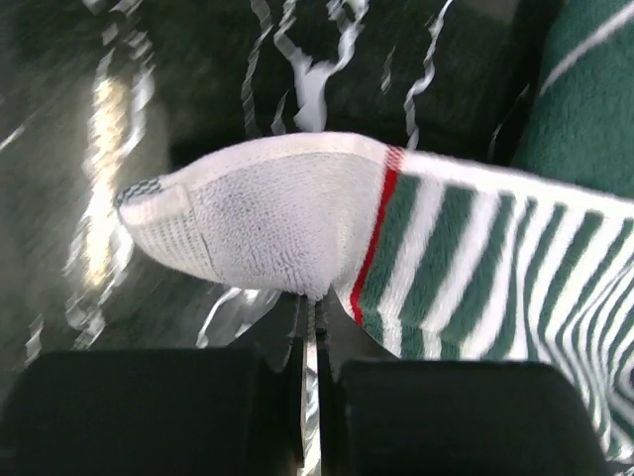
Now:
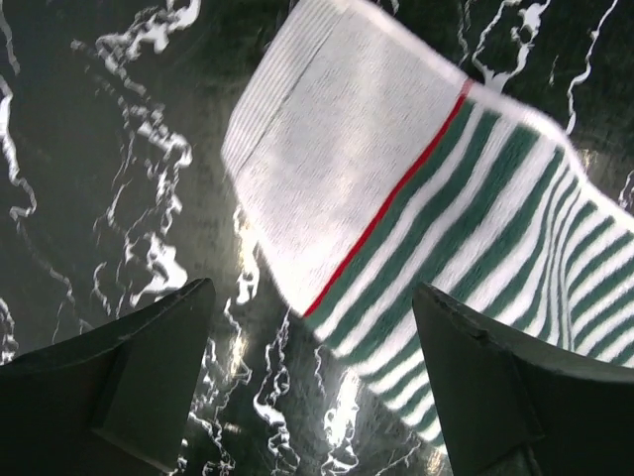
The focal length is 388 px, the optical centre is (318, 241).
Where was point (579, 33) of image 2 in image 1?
[415, 25]
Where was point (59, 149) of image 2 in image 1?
out of view
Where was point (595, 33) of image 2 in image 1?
[436, 27]
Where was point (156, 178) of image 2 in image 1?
out of view
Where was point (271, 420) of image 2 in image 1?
out of view
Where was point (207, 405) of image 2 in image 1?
out of view
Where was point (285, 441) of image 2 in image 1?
out of view
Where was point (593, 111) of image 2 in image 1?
[437, 131]
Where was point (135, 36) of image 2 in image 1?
out of view
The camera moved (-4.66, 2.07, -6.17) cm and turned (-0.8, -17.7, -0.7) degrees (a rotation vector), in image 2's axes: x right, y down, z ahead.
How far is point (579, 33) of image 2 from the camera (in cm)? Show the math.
Same point in image 1: (415, 25)
Lens distortion: small
Without the rotation = (415, 25) rotated by (0.8, 17.7, 0.7) degrees = (563, -12)
Parallax in y = -12 - 33 = -45 px
Pixels from centre = -12 - 241 = -253 px
Depth = (focal length × move down - pixels from centre × move ahead) / parallax = (388 × 2.07 - (-253) × (-6.17)) / (-45) = (803.16 - 1561.01) / (-45) = -757.85 / (-45) = 16.8 cm
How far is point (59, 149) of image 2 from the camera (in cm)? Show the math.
Same point in image 1: out of view, so can't triangulate
Depth by eye ≈ 21.2 cm
